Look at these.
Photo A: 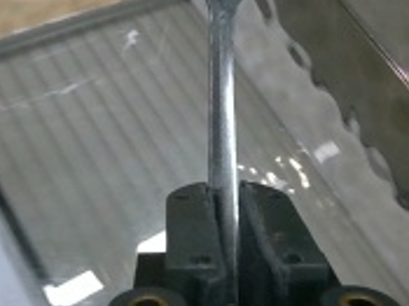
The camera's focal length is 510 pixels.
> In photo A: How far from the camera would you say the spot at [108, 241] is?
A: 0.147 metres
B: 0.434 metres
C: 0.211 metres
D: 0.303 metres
C
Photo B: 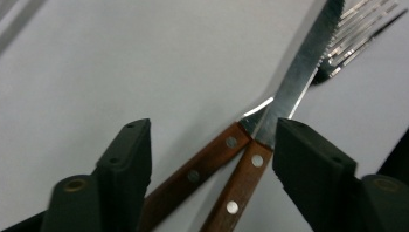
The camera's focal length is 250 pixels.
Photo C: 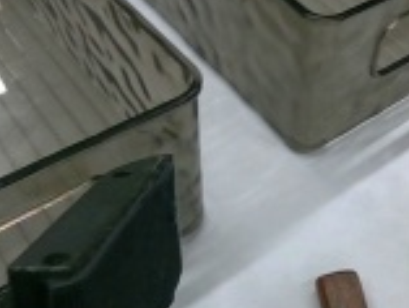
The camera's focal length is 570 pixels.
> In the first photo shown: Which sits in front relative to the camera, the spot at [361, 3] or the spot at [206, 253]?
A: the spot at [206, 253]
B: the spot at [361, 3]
A
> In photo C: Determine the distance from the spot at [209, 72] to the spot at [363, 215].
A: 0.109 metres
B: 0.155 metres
A
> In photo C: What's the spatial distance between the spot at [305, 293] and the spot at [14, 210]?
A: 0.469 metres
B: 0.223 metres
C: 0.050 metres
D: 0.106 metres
D
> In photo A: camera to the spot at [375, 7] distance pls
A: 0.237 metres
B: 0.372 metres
A
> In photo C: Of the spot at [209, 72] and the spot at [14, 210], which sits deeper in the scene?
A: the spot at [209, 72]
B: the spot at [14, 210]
A
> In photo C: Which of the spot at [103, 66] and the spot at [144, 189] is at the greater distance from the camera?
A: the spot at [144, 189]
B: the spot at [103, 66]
B
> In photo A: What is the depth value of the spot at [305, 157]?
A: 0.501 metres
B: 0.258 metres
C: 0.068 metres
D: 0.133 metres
B
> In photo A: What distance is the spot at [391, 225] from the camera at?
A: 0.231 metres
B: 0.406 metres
A
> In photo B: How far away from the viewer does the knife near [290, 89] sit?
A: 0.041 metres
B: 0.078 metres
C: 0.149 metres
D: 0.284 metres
C
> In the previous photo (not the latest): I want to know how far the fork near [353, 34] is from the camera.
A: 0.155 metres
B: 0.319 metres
A
